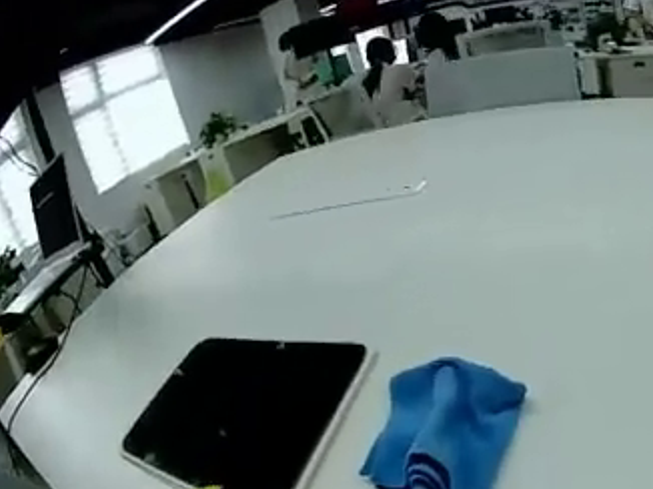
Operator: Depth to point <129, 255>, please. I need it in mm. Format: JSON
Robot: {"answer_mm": 4578}
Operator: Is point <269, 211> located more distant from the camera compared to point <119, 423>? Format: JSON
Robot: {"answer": true}
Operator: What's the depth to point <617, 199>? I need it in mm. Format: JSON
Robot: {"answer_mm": 406}
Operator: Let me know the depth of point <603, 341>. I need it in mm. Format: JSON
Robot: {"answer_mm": 238}
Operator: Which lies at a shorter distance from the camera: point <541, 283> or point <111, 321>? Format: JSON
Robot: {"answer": "point <541, 283>"}
